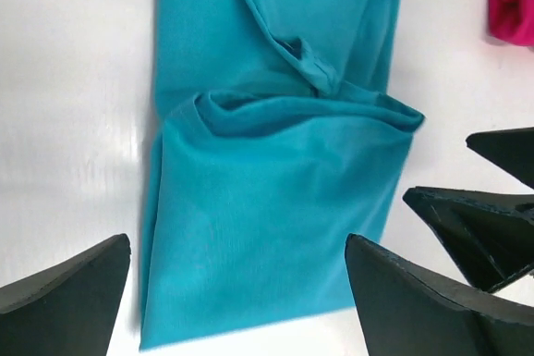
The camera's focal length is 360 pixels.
<question>After a 6 cm push forward along its pointing axis, is the end effector still shy of the teal cloth at (280, 151)? True or false?</question>
<answer>true</answer>
<question>Determine the left-right offset of the teal cloth at (280, 151) from the fingertips. (in centimeters)</question>
<answer>3.0 cm to the right</answer>
